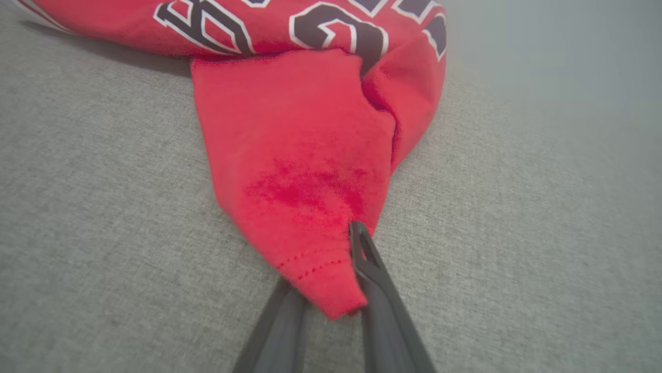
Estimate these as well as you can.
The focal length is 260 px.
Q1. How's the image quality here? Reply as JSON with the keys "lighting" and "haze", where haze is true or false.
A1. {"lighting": "soft and diffuse", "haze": true}

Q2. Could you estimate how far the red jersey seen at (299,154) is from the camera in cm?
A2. Approx. 8.5 cm

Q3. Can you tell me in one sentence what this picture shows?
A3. A gripper with dark fingers is pinching the stitched corner of a red garment with black-and-white lettering, which lies on a plain grey surface.

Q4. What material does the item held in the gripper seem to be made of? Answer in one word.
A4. Fabric

